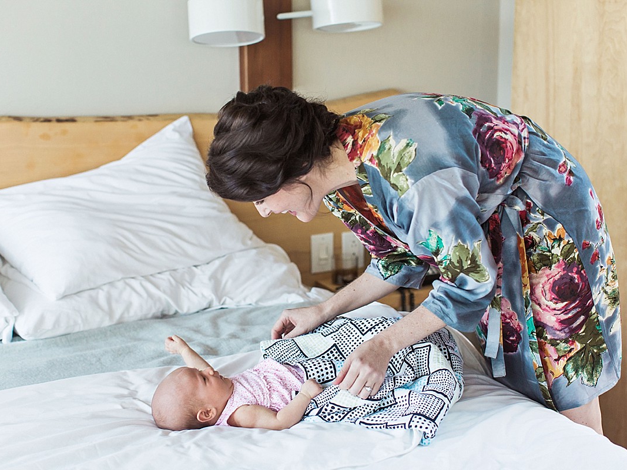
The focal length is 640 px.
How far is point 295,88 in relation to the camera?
2.52 metres

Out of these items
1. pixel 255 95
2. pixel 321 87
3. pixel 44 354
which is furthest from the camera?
pixel 321 87

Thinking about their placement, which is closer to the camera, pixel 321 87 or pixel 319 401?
pixel 319 401

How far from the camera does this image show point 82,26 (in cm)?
216

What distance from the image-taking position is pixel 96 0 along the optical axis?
2.17 m

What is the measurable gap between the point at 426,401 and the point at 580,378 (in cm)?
38

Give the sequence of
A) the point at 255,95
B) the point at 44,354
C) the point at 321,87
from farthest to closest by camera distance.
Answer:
the point at 321,87, the point at 44,354, the point at 255,95

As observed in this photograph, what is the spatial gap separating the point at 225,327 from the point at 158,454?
0.68 metres

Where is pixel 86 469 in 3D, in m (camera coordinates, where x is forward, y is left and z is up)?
(1.03, 0.36, -0.37)

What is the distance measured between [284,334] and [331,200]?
0.35 meters

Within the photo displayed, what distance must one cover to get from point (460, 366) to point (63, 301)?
3.51ft

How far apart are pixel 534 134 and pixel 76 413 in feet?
3.44

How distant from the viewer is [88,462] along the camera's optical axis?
3.46ft

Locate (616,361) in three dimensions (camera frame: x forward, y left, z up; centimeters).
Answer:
(134, -64, -27)

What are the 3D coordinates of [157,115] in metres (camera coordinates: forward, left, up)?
(2.32, 0.56, 0.43)

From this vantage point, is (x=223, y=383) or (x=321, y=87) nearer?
(x=223, y=383)

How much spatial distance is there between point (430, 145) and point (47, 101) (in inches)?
61.6

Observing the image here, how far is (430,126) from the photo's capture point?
110 cm

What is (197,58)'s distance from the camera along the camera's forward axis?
2347 millimetres

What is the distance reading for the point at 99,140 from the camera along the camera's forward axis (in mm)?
2205

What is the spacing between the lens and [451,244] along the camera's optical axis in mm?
1065

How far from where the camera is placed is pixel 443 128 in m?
1.10

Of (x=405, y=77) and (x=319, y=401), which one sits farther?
(x=405, y=77)
